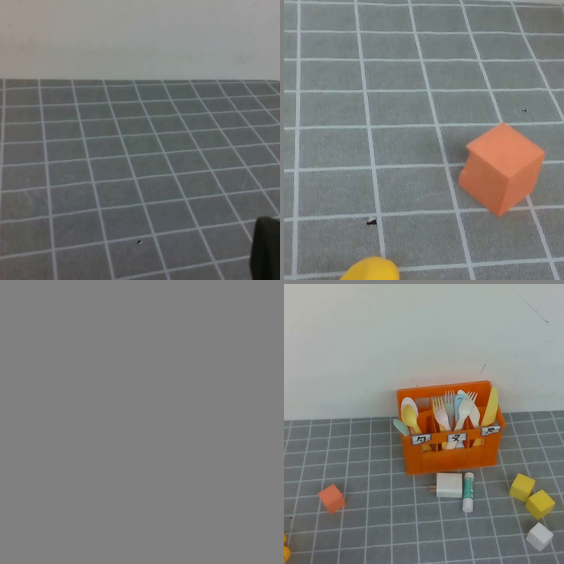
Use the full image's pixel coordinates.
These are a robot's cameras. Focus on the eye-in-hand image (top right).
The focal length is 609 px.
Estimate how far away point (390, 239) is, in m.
0.384
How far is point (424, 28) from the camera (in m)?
0.572
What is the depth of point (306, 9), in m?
0.572
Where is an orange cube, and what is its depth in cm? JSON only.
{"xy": [501, 167], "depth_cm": 38.9}
